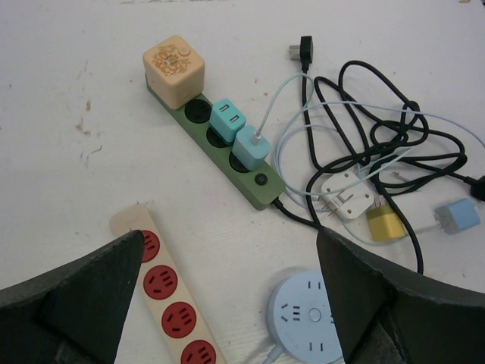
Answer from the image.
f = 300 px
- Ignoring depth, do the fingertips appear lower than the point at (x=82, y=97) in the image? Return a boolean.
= true
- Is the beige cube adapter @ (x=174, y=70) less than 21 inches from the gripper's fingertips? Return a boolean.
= true
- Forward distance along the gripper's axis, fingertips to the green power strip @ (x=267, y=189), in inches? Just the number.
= 7
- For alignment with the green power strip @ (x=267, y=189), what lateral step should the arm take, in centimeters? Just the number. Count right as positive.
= 3
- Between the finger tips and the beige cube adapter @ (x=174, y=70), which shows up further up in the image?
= the beige cube adapter @ (x=174, y=70)
